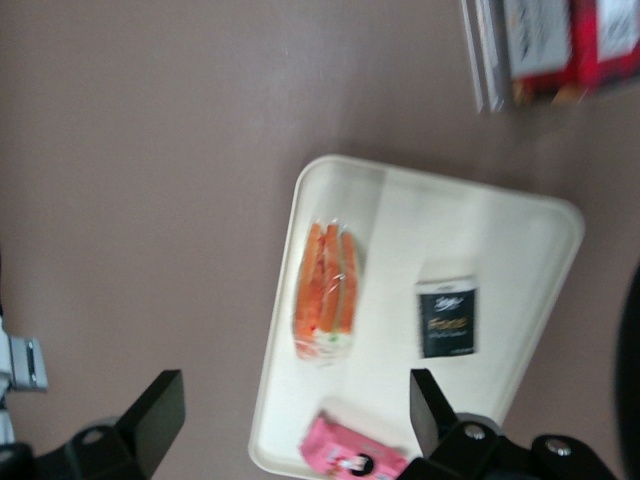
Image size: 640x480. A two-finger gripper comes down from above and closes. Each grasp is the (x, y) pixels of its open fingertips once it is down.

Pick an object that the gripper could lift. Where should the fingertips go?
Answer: [[277, 295], [373, 302]]

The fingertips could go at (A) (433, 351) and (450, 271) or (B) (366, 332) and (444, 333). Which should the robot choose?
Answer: A

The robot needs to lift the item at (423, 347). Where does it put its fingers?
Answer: [[404, 316], [482, 310]]

